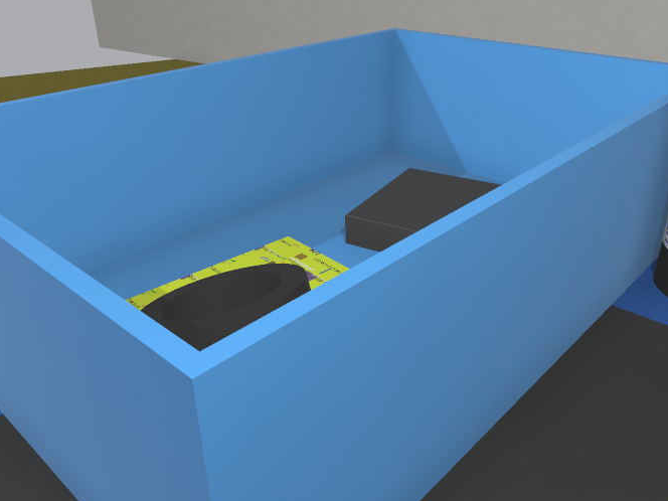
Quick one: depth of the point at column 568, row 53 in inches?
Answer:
26.3 in
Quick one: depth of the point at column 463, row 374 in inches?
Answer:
14.0 in
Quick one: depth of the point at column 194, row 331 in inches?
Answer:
13.1 in
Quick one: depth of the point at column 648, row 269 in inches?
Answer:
23.4 in
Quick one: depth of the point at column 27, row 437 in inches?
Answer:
16.1 in
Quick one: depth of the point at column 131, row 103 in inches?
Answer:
22.8 in
